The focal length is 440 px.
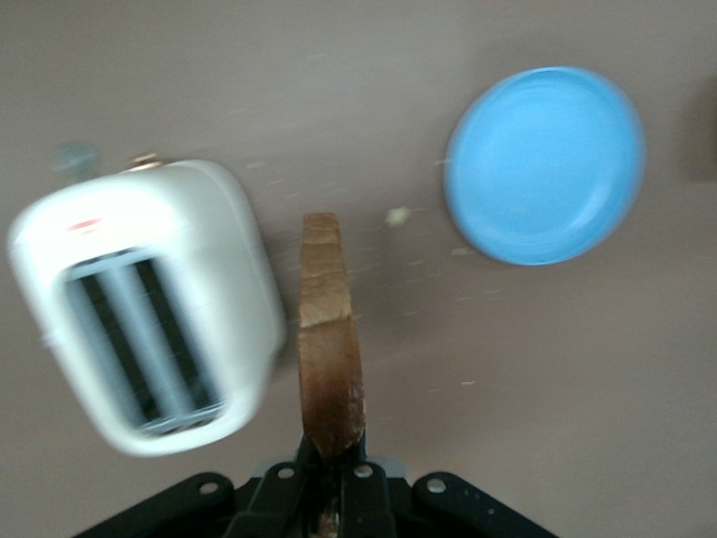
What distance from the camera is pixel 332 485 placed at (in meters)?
0.132

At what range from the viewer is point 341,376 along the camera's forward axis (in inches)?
5.10

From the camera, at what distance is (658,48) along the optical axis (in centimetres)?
44.0

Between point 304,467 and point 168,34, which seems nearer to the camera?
point 304,467

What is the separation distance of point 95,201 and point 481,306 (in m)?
0.395

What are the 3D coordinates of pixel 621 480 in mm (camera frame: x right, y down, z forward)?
(357, 284, 592)

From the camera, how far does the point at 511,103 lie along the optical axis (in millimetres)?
432

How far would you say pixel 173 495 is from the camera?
0.106 metres

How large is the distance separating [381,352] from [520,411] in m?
0.200

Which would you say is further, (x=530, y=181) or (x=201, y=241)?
(x=530, y=181)

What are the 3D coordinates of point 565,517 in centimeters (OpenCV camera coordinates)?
(28.5, 34.2, 60.4)

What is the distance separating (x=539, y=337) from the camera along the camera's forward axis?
0.523 meters

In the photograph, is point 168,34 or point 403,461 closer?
point 168,34

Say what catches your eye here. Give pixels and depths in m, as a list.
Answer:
- toaster (145, 303): 0.321 m
- blue plate (546, 166): 0.456 m

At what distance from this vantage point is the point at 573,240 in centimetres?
47.6

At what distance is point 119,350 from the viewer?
33.1cm

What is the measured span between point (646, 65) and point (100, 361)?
578 mm

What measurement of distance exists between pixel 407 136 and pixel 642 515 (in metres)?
0.620
